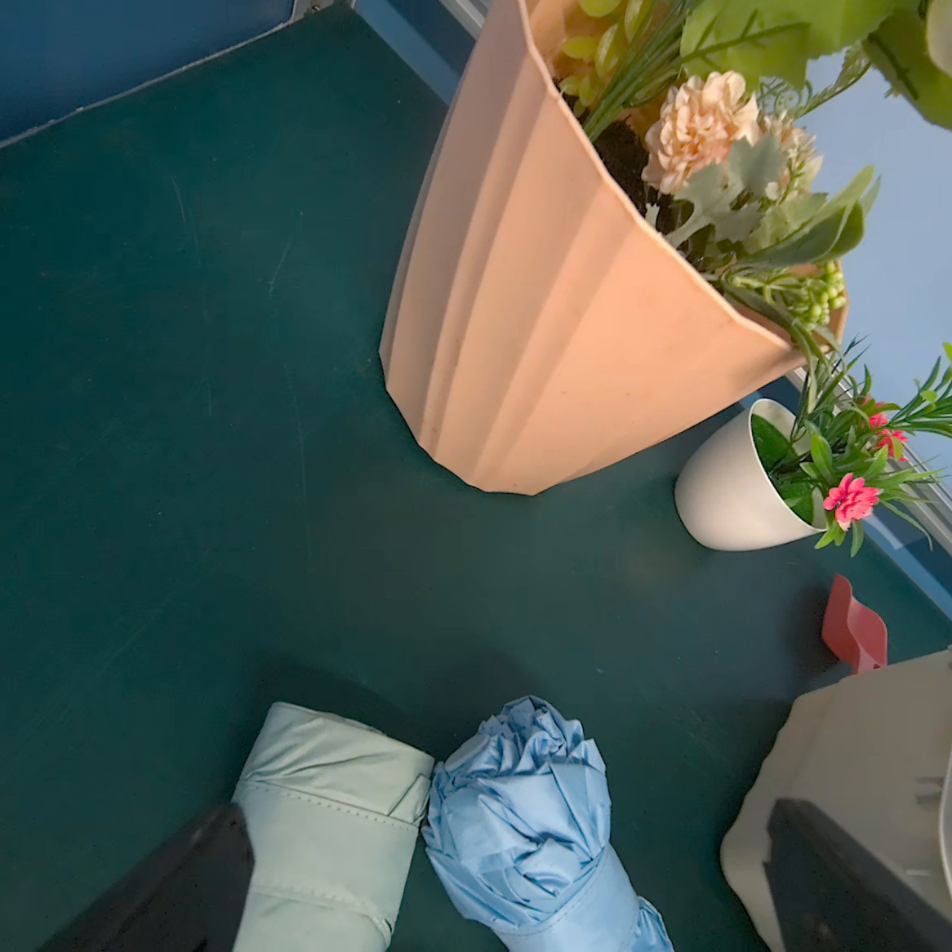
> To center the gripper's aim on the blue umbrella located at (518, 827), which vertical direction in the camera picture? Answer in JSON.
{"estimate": "down"}
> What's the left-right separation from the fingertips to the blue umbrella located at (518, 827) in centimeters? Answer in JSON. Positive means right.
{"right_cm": 0.4}
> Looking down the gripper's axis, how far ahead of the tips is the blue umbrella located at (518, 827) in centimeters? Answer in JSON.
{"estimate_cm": 6.9}
